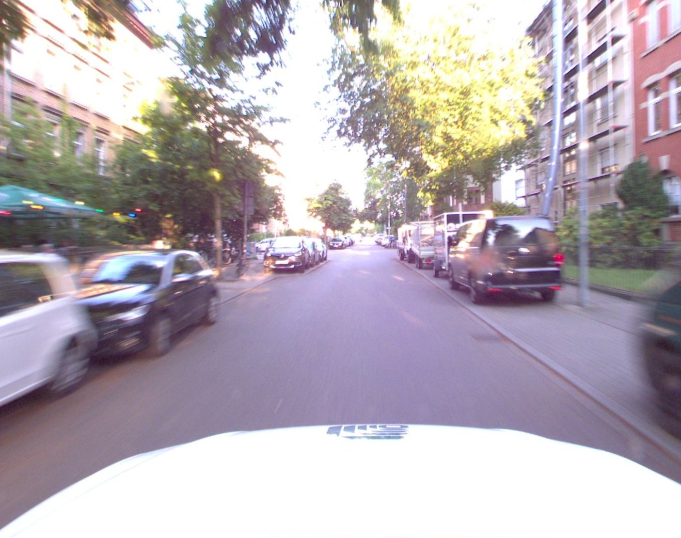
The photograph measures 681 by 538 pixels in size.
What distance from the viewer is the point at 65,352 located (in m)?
5.33

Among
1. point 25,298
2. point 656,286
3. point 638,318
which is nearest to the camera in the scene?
point 656,286

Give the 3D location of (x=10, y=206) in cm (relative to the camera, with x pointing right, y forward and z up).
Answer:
(-919, 1429, 177)

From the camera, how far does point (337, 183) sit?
62.9 m

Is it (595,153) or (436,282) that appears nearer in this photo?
(436,282)

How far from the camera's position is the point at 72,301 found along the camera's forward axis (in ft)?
17.7

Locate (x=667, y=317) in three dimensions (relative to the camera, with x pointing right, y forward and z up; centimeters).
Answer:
(248, 371, -35)

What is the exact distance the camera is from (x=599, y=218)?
725 inches

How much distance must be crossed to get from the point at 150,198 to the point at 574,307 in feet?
51.9

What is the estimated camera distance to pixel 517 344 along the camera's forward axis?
7.17 m

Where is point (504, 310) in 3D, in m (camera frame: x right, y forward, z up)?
(3.34, 10.09, -0.81)

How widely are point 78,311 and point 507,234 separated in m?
8.21

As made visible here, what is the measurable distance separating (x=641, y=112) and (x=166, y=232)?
20.8 m

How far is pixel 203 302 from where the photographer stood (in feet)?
28.3

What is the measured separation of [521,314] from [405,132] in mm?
16225

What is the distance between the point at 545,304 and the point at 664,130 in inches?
523

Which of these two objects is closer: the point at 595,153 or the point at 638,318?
the point at 638,318

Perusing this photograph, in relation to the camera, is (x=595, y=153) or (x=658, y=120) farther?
(x=595, y=153)

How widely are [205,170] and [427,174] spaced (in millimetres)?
13803

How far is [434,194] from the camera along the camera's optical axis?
84.6 ft

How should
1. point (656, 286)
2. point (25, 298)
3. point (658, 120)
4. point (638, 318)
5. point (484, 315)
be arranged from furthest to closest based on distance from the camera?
point (658, 120) > point (484, 315) > point (25, 298) > point (638, 318) > point (656, 286)

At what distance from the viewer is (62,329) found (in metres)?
5.15

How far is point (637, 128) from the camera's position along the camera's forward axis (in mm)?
21021
